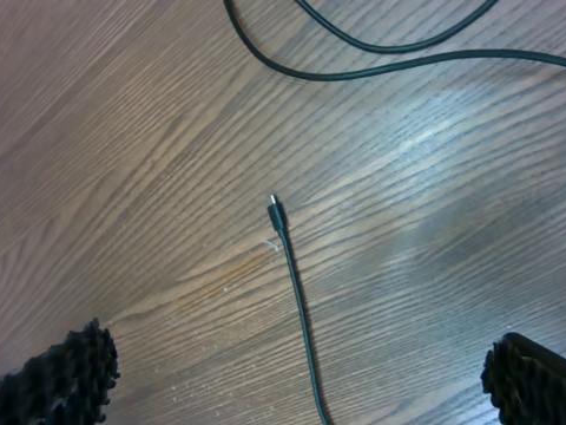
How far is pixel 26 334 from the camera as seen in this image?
432mm

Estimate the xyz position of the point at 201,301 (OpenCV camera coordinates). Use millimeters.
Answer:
(-70, 77, 337)

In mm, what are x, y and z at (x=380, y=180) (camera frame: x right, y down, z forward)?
(70, -23, 268)

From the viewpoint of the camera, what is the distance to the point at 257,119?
303mm

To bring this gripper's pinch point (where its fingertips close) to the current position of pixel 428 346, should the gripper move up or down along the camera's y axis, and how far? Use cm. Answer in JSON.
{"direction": "down", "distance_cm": 6.0}

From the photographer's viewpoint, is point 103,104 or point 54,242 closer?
point 103,104

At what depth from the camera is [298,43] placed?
11.21 inches

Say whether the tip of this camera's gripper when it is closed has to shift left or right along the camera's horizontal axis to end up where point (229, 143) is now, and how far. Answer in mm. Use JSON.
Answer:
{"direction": "left", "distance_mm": 50}

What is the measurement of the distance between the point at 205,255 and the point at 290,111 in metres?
0.140

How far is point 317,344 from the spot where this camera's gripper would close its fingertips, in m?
0.214

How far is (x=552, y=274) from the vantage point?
22.9 cm

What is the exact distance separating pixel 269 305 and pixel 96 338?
0.230 metres

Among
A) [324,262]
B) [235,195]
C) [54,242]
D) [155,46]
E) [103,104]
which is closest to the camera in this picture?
[324,262]

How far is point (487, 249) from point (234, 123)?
0.690 ft

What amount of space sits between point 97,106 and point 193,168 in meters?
0.121

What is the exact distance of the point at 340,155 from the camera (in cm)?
27.9

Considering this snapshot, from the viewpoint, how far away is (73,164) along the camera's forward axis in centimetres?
38.5

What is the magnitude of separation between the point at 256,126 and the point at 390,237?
0.441 feet

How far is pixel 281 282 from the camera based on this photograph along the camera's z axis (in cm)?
30.5

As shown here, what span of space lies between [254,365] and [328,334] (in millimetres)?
73

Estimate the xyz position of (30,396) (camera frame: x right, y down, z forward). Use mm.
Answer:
(-44, 32, 69)

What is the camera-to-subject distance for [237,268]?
0.320 m

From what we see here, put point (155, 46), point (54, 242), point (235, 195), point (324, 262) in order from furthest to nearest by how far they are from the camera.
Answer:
point (54, 242)
point (155, 46)
point (235, 195)
point (324, 262)

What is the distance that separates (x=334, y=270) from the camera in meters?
0.287

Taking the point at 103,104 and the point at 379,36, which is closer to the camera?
the point at 379,36

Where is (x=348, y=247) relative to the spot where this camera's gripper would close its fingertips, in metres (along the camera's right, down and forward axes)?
(0.042, -0.009, 0.187)

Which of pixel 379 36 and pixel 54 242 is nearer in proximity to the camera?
pixel 379 36
